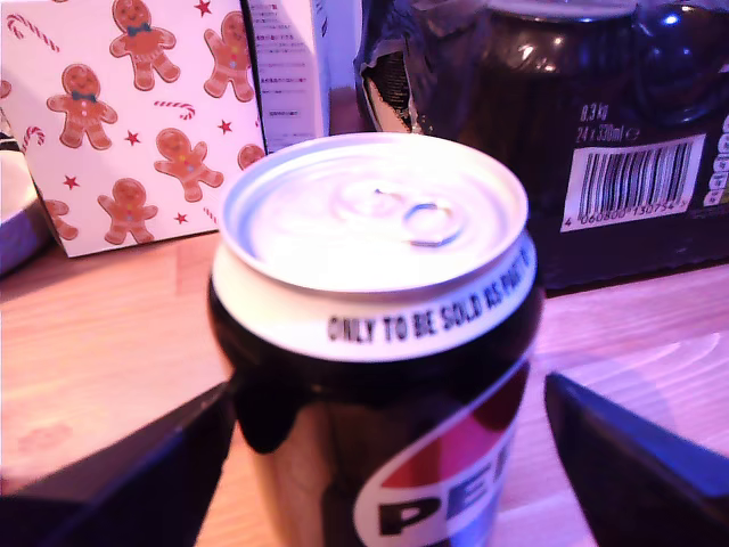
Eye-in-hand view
Query: Camera-to-pixel (215, 318) range?
Result: 8.6cm.
Query: i need the depth for pixel (385, 18)
Result: 30.9cm.
Query: For this image, determine the depth of pixel (411, 525).
Result: 9.8cm.
Query: Pixel (288, 382) is how far from the camera?
Result: 7.8cm.
